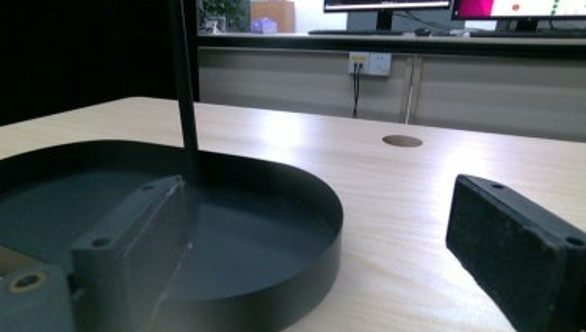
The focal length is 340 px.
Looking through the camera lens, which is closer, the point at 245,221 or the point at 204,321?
the point at 204,321

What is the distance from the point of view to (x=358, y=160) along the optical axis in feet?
1.220

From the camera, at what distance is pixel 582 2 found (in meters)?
1.312

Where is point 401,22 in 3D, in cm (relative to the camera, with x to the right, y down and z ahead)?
(55.7, -73.3, 175.5)

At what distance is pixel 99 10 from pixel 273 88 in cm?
75.6

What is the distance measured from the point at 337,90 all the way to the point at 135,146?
3.971 ft

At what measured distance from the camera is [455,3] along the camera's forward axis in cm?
151.8

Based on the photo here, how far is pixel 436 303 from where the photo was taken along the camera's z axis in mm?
181

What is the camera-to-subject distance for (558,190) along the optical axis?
30.7cm

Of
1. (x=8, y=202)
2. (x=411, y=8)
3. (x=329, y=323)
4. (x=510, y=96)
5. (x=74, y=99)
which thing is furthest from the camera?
(x=411, y=8)

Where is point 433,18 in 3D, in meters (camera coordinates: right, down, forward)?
(0.717, -0.758, 1.757)

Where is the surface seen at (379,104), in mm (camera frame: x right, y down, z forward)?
(354, -252, 1397)

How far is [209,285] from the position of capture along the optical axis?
0.186m

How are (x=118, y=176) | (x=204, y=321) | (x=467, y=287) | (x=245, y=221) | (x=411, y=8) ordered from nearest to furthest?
(x=204, y=321) → (x=467, y=287) → (x=245, y=221) → (x=118, y=176) → (x=411, y=8)

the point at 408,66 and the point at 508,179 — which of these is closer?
the point at 508,179

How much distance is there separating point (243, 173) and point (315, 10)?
206.9 cm

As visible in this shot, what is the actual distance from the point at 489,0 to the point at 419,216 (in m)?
1.582

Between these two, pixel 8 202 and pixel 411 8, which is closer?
pixel 8 202

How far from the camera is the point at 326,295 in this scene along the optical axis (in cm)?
18.4

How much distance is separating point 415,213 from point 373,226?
4.1cm

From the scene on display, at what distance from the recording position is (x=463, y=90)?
1.238 meters

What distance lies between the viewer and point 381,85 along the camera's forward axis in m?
1.369

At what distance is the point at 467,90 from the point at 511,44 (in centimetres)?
20.3
